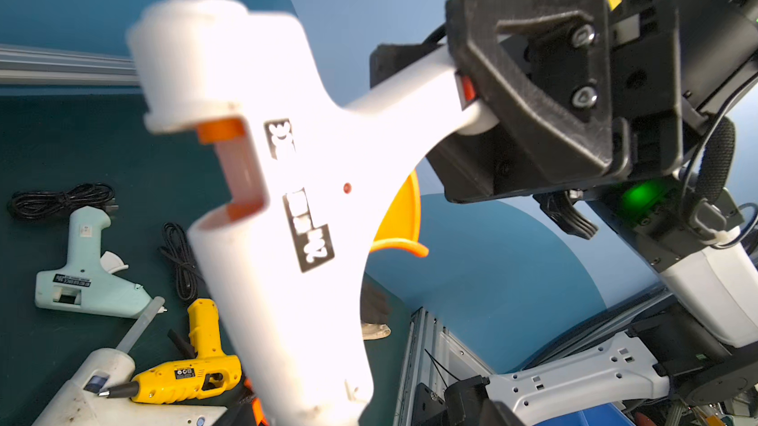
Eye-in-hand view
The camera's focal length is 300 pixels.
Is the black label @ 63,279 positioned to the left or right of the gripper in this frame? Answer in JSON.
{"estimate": "left"}
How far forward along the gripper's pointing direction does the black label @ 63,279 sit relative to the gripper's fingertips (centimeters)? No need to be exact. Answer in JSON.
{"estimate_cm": 19}
